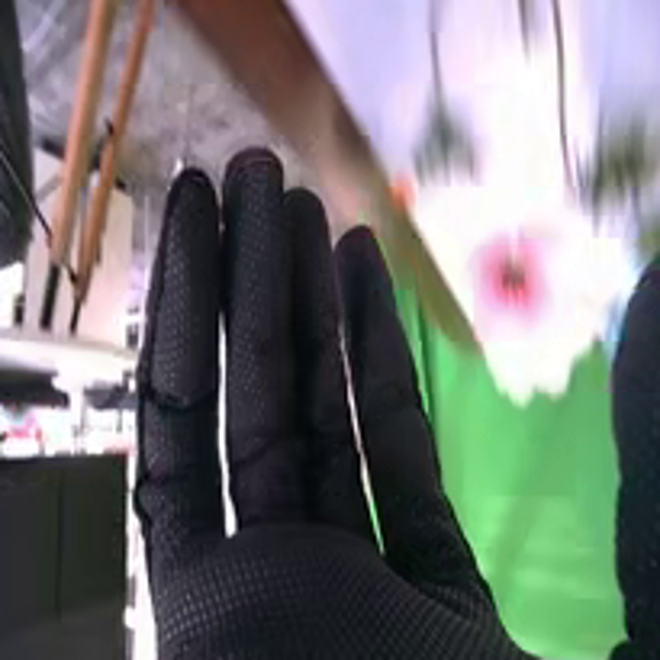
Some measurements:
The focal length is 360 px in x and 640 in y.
Depth to pixel 539,484, please.
around 1158 mm
How far away does pixel 152,185 sit from the point where this was shot?
around 2132 mm
Can you measure pixel 539,484 to pixel 581,519?
around 122 mm
Could you check which is nearer to the camera, pixel 568,468 or pixel 33,571?
pixel 33,571
Is pixel 581,519 at less than 810 mm from the camera?
nope
More than 2000 mm between the camera and pixel 584,519?
nope
What's the distance to pixel 526,565 from the camera position?
around 1163 mm
